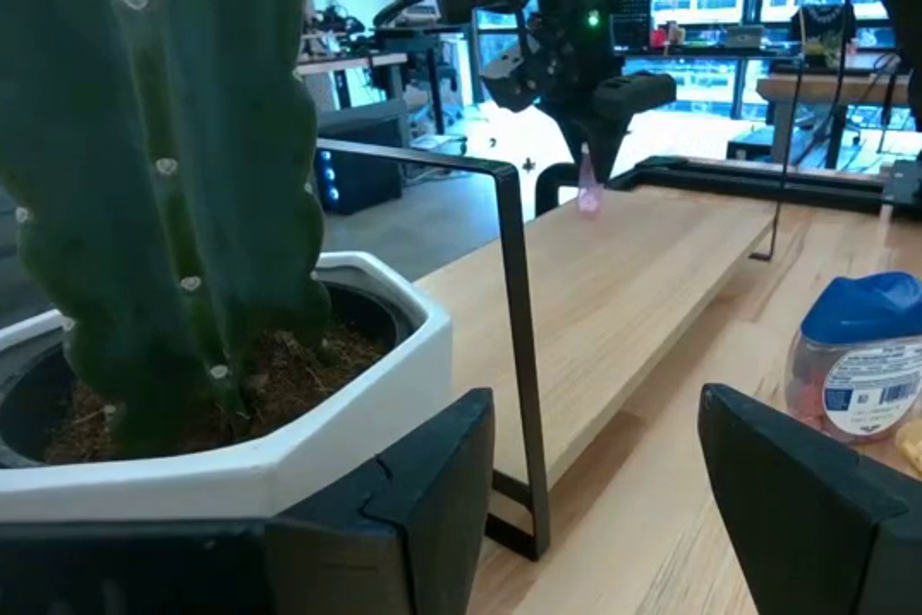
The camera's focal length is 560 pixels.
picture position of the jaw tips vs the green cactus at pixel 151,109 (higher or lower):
lower
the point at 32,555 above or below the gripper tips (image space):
below
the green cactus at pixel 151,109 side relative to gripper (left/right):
left
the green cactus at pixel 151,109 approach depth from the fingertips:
0.02 meters
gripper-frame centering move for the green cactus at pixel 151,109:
left by 0.09 meters and up by 0.06 meters
